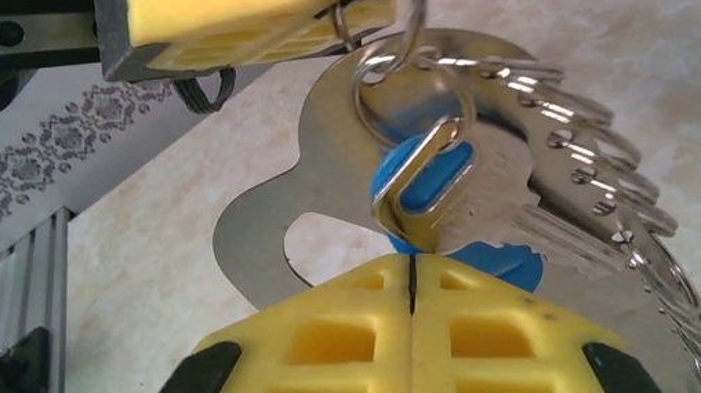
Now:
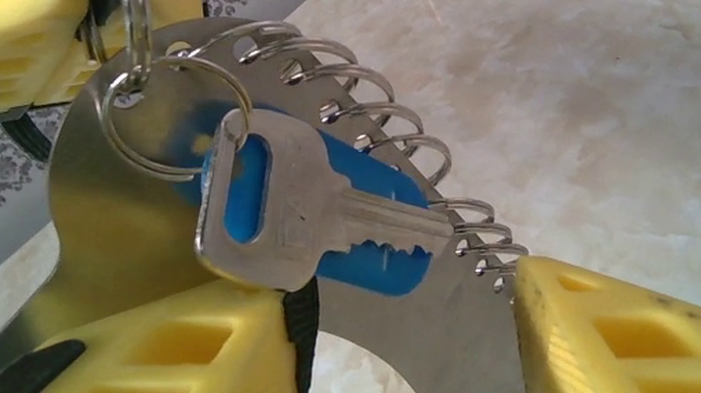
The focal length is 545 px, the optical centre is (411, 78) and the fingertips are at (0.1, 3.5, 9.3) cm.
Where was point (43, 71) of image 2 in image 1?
[265, 40]
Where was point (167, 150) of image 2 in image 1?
[383, 126]
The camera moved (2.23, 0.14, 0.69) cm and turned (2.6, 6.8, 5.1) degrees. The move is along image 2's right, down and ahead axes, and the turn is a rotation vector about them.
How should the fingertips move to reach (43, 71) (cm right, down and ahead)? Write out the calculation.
In image 1: (265, 40)
Lens distortion: small
Without the rotation = (265, 40) rotated by (-2.6, -6.8, -5.1) degrees = (192, 80)
Disparity in x = 192 − 43 = 149 px
Pixels from centre = 192 − 411 = -219 px
Depth = (focal length × move right − pixels from centre × move ahead) / disparity = (545 × 2.23 − (-219) × 0.69) / 149 = (1215.35 − (-151.11)) / 149 = 1366.46 / 149 = 9.2 cm
Right of the camera = (x − centre x) × depth / focal length = (43 − 411) × 9.2 / 545 = -6.2 cm
Down from the camera = (y − centre y) × depth / focal length = (71 − 78) × 9.2 / 545 = -0.1 cm
Offset = (right, down, depth) − fingertips = (-6.2, -0.1, 9.2) − (0.1, 3.5, 9.3) = (-6.3, -3.6, -0.1) cm
Between the fingers? no
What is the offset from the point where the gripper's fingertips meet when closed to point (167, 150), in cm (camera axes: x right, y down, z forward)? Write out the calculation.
In image 1: (383, 126)
Lens distortion: small
Without the rotation = (383, 126) rotated by (-2.6, -6.8, -5.1) degrees = (323, 157)
Disparity in x = 323 − 167 = 156 px
Pixels from centre = 323 − 411 = -88 px
Depth = (focal length × move right − pixels from centre × move ahead) / disparity = (545 × 2.23 − (-88) × 0.69) / 156 = (1215.35 − (-60.72)) / 156 = 1276.07 / 156 = 8.2 cm
Right of the camera = (x − centre x) × depth / focal length = (167 − 411) × 8.2 / 545 = -3.7 cm
Down from the camera = (y − centre y) × depth / focal length = (150 − 78) × 8.2 / 545 = 1.1 cm
Offset = (right, down, depth) − fingertips = (-3.7, 1.1, 8.2) − (0.1, 3.5, 9.3) = (-3.8, -2.4, -1.1) cm
Between the fingers? no
